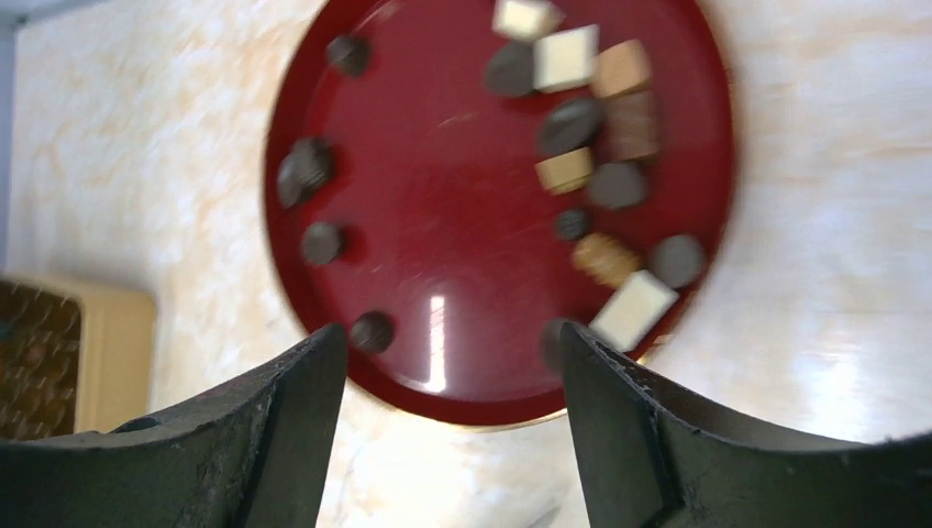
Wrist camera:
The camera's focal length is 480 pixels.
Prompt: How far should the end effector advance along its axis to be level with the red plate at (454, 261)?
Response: 11.4 centimetres.

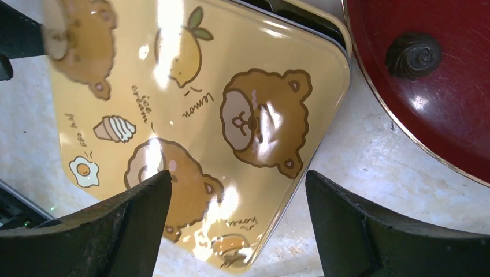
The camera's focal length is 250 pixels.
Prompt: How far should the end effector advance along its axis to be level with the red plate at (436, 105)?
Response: 4.2 centimetres.

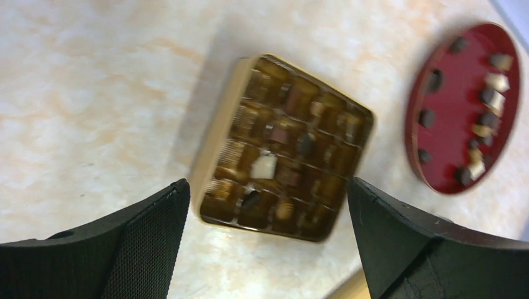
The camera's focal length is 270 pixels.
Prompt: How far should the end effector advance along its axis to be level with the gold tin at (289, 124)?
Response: 13.3 centimetres.

